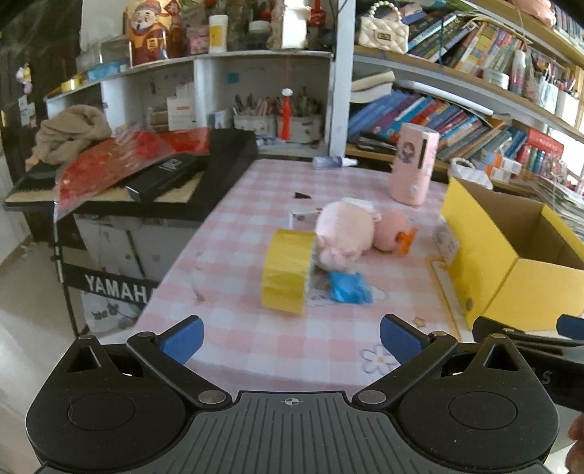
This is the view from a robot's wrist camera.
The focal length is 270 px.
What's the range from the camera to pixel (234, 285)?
33 cm
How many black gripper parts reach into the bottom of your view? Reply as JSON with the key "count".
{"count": 2}
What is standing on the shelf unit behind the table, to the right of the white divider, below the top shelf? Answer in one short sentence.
A row of books is standing there.
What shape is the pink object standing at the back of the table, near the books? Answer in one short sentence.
It is roughly a tall, upright cylinder.
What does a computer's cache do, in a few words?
Keeps often-used data quickly accessible
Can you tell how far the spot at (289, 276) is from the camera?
25 cm
